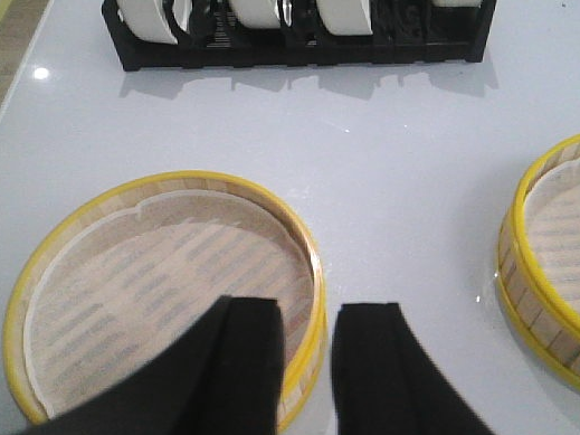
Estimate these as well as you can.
Which one is more distant from the lens: the surface at 152,223 or the surface at 103,367?

The surface at 152,223.

So how far away from us is the surface at 161,103 in this picture? Use mm.

598 mm.

Pick the nearer of the surface at 532,303 and the surface at 302,207.

The surface at 532,303.

